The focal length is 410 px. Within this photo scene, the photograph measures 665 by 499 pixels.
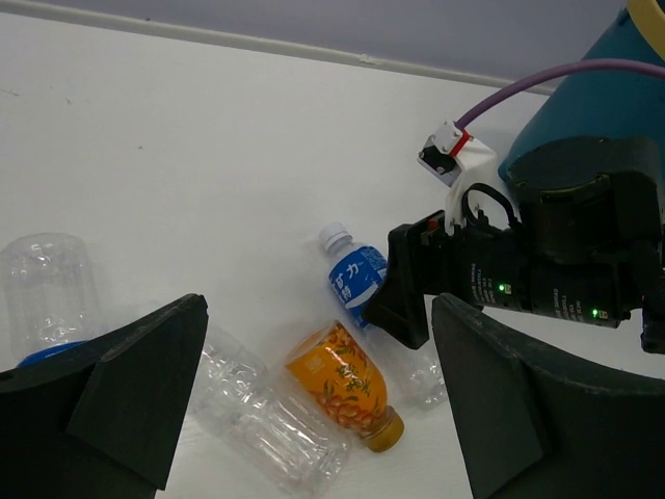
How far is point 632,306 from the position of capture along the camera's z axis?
23.4 centimetres

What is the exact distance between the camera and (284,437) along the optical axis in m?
0.361

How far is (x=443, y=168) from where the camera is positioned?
29.8 cm

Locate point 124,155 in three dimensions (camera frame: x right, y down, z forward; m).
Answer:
(-0.233, -0.110, 0.444)

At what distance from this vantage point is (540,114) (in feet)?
1.803

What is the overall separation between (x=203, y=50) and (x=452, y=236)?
46.2 cm

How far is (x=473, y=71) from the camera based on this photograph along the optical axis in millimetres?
765

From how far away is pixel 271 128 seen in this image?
1.739ft

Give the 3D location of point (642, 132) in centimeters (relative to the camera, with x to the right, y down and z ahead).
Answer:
(32.5, -13.0, 42.6)

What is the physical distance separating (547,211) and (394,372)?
0.838ft

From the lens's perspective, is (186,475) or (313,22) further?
(313,22)

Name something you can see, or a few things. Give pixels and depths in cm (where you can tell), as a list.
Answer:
- crumpled clear bottle (265, 411)
- orange bottle (348, 385): 33.9 cm

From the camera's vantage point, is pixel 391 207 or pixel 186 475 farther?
pixel 391 207

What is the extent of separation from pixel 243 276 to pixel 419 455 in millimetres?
249

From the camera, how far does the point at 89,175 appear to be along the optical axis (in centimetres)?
42.1

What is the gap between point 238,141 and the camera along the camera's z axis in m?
0.502

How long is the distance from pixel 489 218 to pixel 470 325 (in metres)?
0.220

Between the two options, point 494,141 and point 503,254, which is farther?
point 494,141
